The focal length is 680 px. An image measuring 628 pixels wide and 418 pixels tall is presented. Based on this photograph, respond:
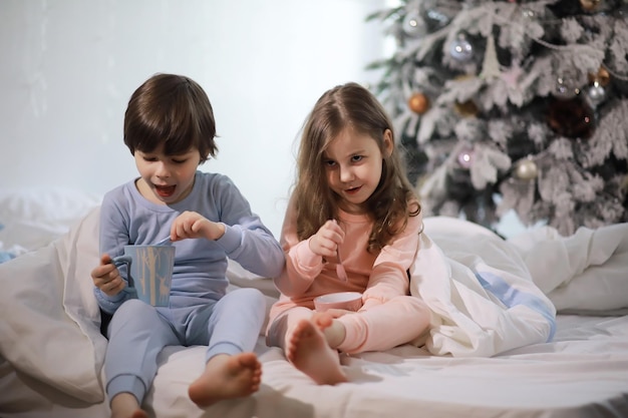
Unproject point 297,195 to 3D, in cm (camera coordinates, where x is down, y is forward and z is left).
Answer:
(-3, 168, 4)

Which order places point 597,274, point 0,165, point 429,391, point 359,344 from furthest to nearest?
point 0,165 → point 597,274 → point 359,344 → point 429,391

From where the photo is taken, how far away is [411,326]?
1433 millimetres

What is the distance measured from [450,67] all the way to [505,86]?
12.0 inches

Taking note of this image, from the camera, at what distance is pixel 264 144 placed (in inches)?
143

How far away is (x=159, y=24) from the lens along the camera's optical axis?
10.3 ft

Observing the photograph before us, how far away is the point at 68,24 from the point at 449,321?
2.20m

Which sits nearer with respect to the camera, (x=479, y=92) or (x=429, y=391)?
(x=429, y=391)

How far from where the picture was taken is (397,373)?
1.24m

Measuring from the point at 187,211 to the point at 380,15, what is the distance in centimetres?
223

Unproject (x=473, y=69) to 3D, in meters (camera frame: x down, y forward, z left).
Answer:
(-0.64, 3.16, -0.73)

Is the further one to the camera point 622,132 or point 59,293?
point 622,132

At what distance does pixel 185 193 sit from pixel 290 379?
561mm

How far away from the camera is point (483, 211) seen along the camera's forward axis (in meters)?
3.30

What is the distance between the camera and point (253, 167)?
3572 mm

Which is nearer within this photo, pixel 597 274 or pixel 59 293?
pixel 59 293

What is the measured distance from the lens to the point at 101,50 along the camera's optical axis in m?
2.98

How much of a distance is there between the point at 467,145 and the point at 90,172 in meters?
1.72

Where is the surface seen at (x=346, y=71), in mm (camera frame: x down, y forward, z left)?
(-836, 4160, -198)

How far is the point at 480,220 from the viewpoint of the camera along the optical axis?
3.31 metres

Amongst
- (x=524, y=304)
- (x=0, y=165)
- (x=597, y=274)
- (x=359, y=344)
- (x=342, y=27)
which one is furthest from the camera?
(x=342, y=27)

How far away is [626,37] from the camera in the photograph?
288 cm

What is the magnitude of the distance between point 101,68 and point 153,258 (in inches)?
77.6
